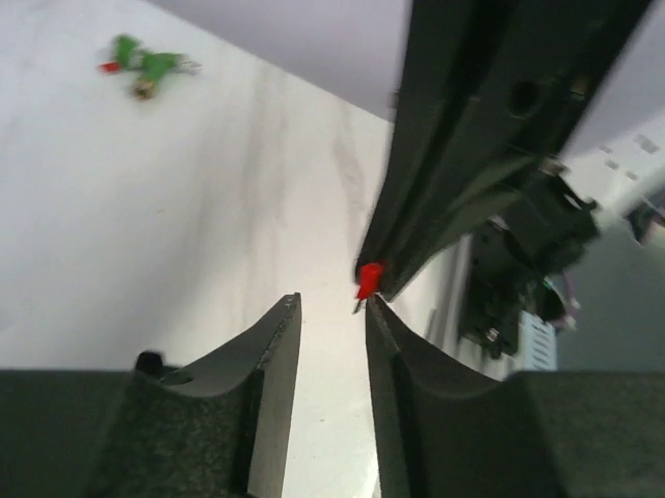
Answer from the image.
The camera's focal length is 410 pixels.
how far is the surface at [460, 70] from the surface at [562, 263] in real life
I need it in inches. roughly 13.6 inches
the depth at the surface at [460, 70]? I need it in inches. roughly 4.8 inches
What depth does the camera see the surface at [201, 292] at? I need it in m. roughly 0.366 meters
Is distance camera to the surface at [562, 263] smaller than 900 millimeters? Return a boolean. true
